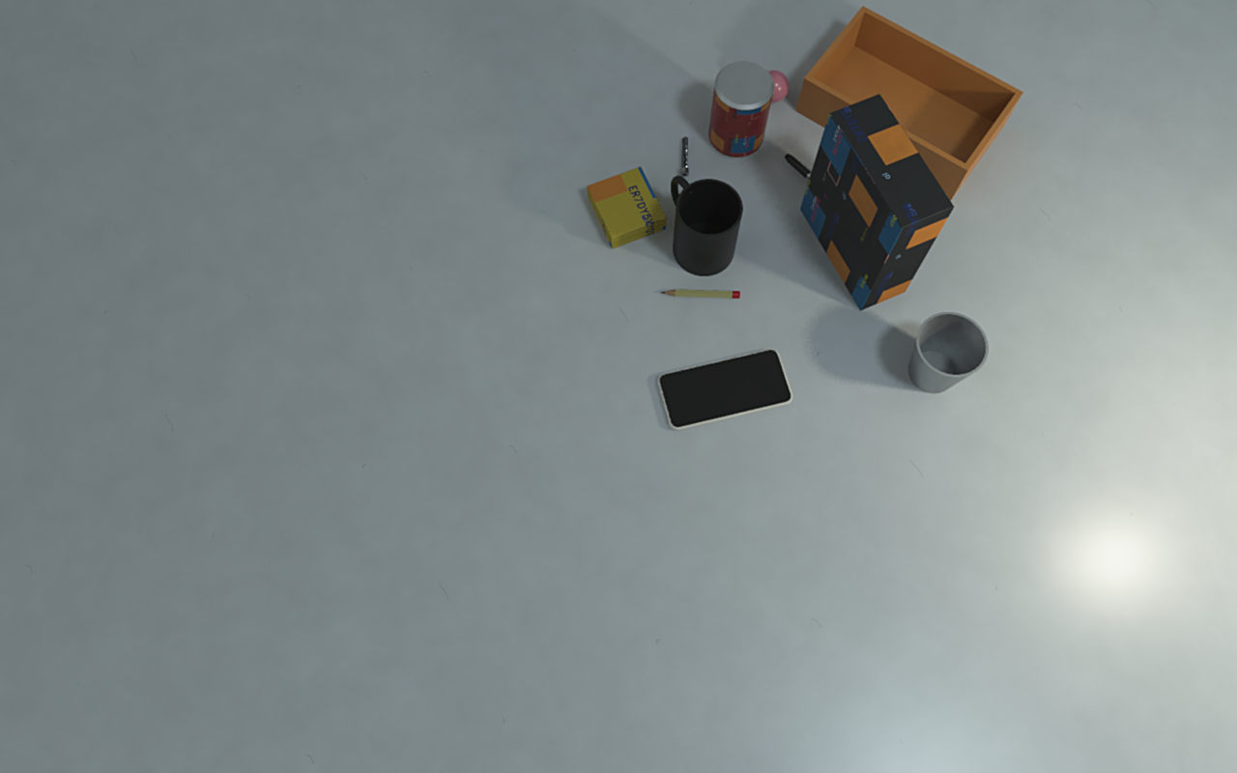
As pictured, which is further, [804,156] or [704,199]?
[804,156]

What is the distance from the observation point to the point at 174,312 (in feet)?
4.049

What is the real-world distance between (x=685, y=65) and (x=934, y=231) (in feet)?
1.532

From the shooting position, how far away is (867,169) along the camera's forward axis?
1063mm

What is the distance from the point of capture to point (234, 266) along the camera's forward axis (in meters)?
1.257

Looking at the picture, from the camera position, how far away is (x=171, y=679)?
1.073m

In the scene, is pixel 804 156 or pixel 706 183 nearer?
pixel 706 183

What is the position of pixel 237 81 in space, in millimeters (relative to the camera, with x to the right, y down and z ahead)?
(-528, -422, 1362)

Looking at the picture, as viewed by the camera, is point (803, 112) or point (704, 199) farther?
point (803, 112)

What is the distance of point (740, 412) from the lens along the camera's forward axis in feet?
3.837

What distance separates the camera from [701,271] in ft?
4.040

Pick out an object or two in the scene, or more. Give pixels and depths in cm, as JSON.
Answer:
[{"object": "bin", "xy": [913, 93], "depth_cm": 133.9}, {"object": "pencil", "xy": [704, 293], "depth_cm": 122.6}]

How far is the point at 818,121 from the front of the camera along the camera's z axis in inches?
52.02

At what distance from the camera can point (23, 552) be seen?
1126mm

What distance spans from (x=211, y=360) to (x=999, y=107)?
1060 millimetres

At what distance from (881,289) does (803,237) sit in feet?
0.441

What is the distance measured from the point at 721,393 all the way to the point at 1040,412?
0.381 meters

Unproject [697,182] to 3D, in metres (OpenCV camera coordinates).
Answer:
(0.094, -0.245, 1.179)
